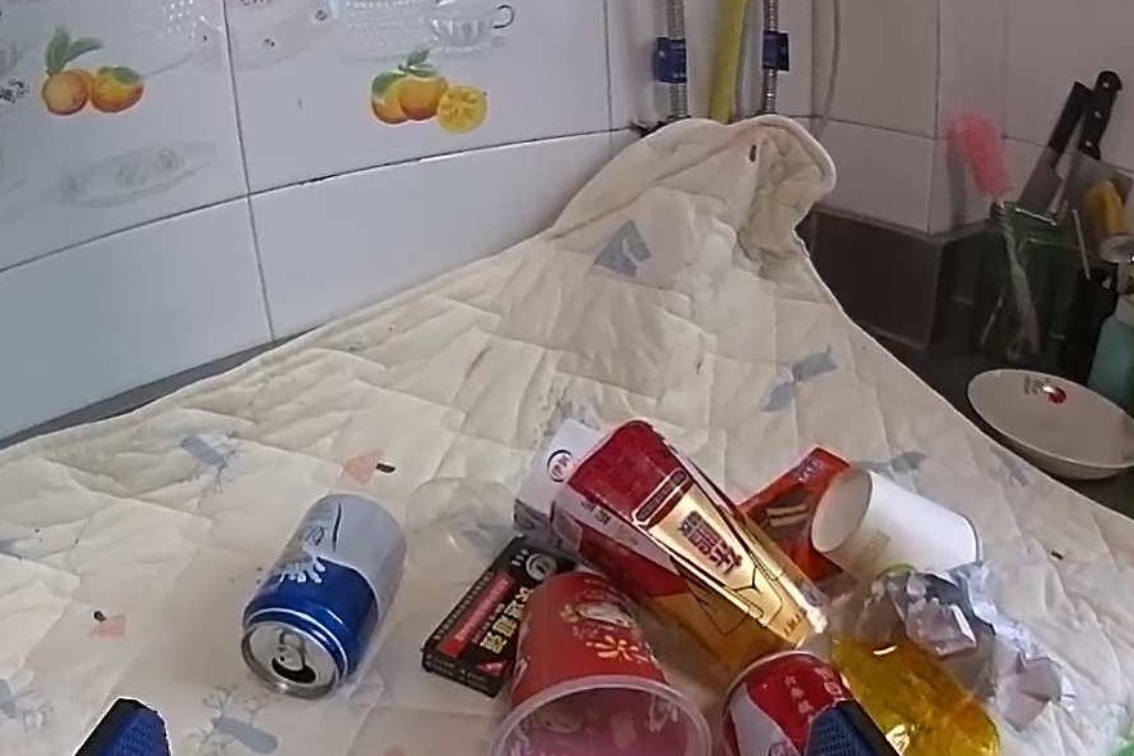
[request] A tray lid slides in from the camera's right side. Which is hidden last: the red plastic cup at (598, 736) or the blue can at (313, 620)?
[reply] The blue can
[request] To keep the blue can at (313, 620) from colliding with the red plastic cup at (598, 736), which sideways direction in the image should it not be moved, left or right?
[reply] Right
